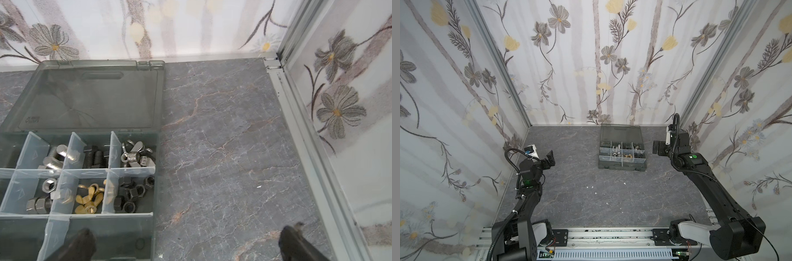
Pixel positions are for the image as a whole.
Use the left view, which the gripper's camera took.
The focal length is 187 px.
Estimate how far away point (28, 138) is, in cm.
31.5
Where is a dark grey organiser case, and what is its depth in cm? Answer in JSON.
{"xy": [0, 242], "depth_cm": 29.6}
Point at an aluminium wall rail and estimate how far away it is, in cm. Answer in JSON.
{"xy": [313, 157], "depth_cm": 39.4}
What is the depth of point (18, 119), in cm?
37.9
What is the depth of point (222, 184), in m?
0.346
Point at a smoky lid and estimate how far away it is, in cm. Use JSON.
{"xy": [91, 96], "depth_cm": 42.0}
